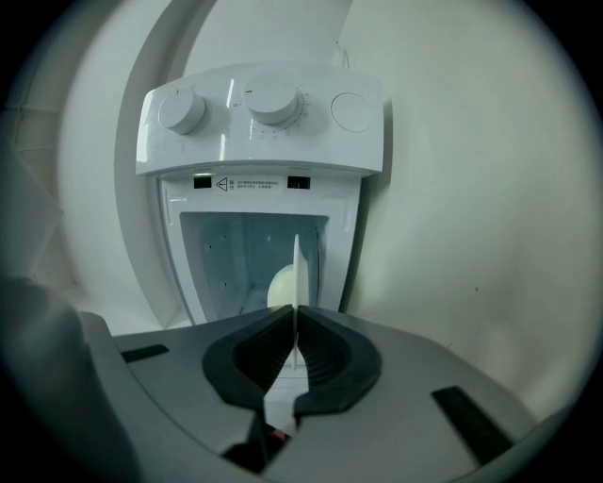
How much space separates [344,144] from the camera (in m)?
0.10

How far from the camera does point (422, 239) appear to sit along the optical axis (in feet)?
0.28

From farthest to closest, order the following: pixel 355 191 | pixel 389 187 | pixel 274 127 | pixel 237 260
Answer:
pixel 237 260 > pixel 355 191 > pixel 389 187 > pixel 274 127

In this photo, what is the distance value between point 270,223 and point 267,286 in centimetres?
21.9

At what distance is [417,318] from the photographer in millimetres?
80

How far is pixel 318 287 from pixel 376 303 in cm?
7.5

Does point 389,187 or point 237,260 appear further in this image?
point 237,260

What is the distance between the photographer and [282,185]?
0.442 ft

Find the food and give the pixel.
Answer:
(280, 289)

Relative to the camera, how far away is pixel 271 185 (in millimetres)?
134

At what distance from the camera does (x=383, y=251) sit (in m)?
0.13

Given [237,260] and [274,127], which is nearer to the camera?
[274,127]

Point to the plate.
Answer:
(296, 274)

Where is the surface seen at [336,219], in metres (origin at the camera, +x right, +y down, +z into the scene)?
(0.038, -0.020, 0.149)

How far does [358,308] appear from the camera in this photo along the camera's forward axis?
6.78 inches

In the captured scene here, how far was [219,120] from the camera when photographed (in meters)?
0.08

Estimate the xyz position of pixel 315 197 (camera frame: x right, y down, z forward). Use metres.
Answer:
(0.014, -0.041, 0.140)

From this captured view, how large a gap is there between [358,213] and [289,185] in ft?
0.33

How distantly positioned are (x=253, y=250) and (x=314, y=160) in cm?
38.9
